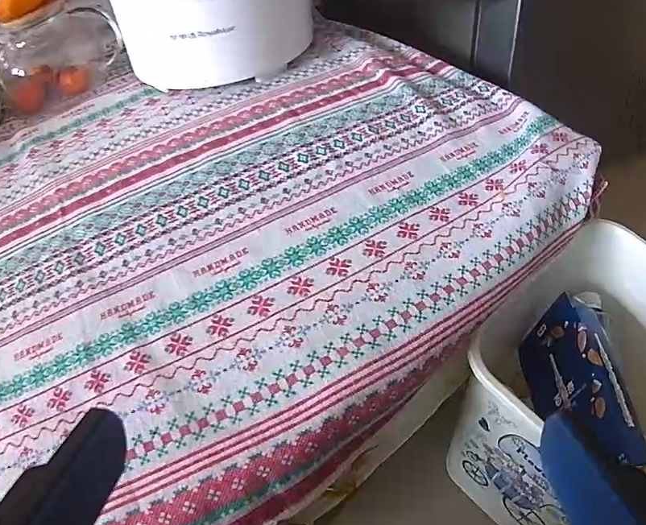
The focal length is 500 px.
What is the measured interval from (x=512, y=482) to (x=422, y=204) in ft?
0.835

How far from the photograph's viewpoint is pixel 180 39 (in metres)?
0.435

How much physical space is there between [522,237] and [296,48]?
0.325m

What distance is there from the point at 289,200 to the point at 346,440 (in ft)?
0.605

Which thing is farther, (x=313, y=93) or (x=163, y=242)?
(x=313, y=93)

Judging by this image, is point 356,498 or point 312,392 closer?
point 312,392

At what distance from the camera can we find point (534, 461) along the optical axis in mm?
330

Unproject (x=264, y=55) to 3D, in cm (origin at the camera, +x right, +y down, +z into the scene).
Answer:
(-6.0, -21.3, 47.5)

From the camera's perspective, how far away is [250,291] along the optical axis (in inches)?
12.53

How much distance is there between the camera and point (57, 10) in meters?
0.454

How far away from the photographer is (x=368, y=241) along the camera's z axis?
1.114ft

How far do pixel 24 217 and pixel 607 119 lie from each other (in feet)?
2.825

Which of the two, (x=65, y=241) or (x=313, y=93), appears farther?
(x=313, y=93)

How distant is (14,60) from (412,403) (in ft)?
1.826

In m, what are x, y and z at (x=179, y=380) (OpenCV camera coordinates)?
(-0.085, 0.069, 0.277)

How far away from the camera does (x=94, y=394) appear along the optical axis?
0.886 ft

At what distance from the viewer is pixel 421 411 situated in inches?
13.68

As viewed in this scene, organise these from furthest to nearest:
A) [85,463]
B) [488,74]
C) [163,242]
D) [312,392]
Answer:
[488,74] → [163,242] → [312,392] → [85,463]

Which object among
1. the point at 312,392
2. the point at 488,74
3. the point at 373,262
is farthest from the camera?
the point at 488,74

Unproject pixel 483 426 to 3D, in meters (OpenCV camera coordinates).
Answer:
(0.130, 0.132, 0.371)

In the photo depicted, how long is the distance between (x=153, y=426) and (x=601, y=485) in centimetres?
23.8

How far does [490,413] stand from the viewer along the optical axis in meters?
0.344

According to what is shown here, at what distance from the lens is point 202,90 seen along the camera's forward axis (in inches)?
19.74
